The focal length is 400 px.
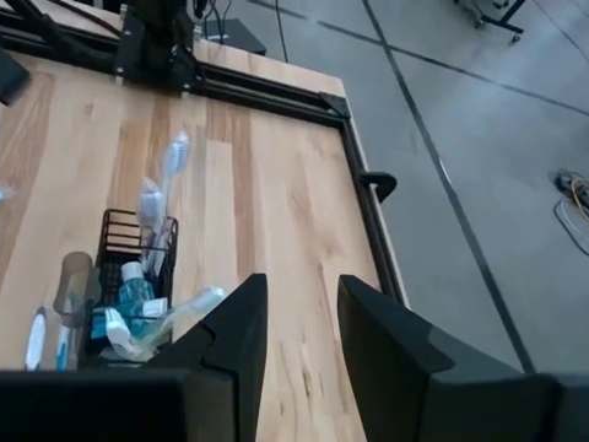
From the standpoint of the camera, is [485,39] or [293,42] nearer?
[293,42]

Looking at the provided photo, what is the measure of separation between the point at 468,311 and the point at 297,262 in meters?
1.71

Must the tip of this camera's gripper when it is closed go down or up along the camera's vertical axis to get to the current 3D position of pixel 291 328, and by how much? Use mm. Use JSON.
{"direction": "down", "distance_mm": 119}

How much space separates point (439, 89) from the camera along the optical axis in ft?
10.88

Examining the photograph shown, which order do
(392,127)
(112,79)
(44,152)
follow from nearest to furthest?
(44,152)
(112,79)
(392,127)

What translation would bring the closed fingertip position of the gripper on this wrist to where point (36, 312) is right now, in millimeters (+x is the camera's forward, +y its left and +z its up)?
(285, 272, -77)

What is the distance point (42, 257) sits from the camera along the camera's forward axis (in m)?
0.43

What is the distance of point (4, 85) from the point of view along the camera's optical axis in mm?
326

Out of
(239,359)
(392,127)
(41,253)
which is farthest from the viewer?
(392,127)

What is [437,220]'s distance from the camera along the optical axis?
7.619ft

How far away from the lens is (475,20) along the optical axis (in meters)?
4.71

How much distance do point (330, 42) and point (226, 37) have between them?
1.30 m

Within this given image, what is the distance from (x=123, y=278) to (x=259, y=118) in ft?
1.34

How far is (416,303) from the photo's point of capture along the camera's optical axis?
1897 millimetres

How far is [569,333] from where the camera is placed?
224.2cm

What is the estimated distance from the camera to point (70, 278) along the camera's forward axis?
1.089 feet

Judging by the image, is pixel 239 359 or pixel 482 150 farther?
pixel 482 150

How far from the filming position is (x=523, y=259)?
8.047 feet

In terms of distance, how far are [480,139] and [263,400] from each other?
3.13m

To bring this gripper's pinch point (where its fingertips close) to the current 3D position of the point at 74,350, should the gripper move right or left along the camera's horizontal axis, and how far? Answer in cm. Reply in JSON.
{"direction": "left", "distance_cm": 22.6}

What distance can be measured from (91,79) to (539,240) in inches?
109.76

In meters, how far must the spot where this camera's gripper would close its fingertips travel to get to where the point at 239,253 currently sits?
0.44

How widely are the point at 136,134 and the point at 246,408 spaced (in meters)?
0.59

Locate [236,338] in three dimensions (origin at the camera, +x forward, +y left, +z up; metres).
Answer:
(0.069, 0.010, -0.020)

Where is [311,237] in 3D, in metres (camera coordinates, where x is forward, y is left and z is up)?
(0.616, -0.024, -0.026)

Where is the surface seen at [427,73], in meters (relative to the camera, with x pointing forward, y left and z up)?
(3.401, -1.102, 1.232)

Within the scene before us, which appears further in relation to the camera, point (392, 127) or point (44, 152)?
point (392, 127)
